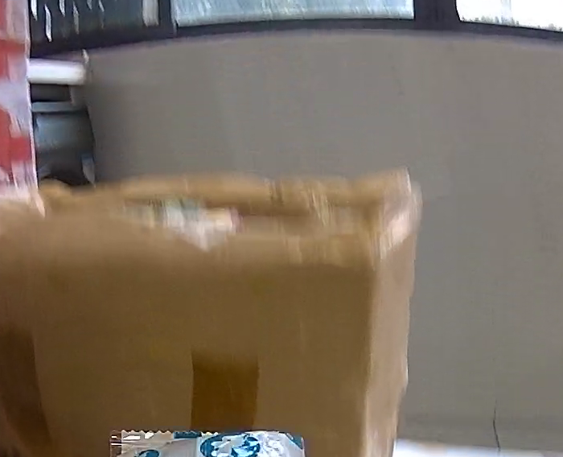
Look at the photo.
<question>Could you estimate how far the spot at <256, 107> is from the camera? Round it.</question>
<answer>Close to 148 centimeters.</answer>
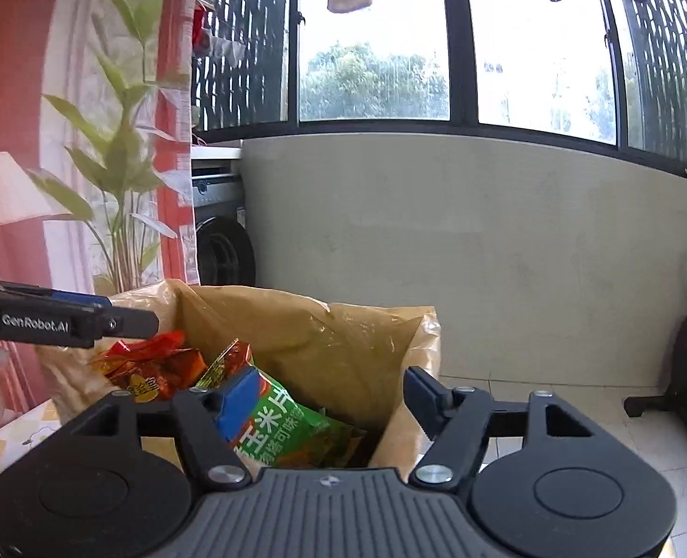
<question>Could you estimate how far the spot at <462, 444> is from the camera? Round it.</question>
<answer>Close to 7 centimeters.</answer>
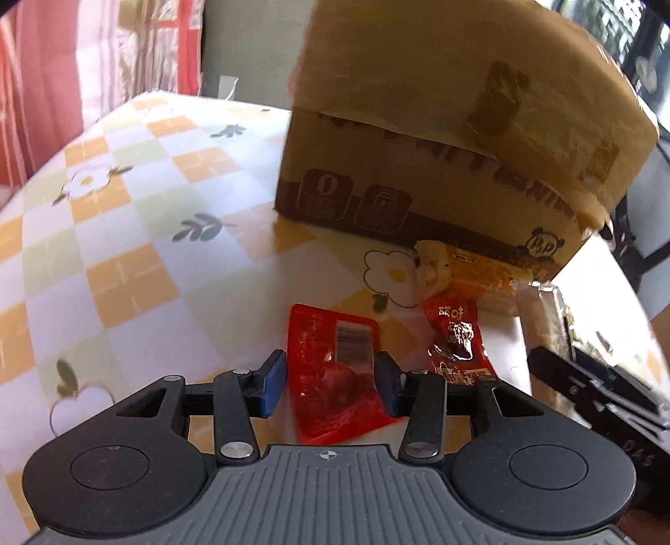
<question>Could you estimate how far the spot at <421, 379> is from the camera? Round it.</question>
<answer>Close to 10 centimeters.</answer>
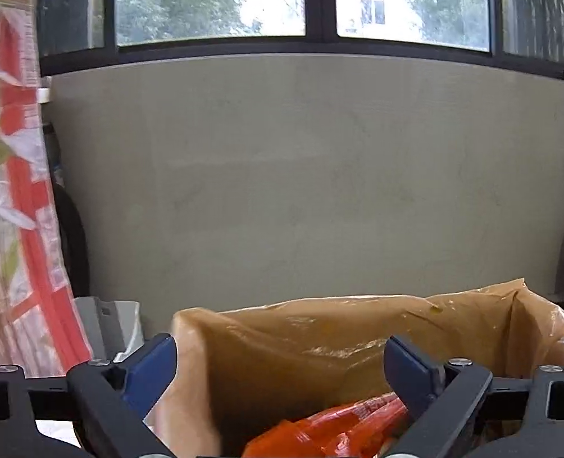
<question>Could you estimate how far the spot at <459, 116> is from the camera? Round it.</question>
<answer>Close to 137 centimeters.</answer>
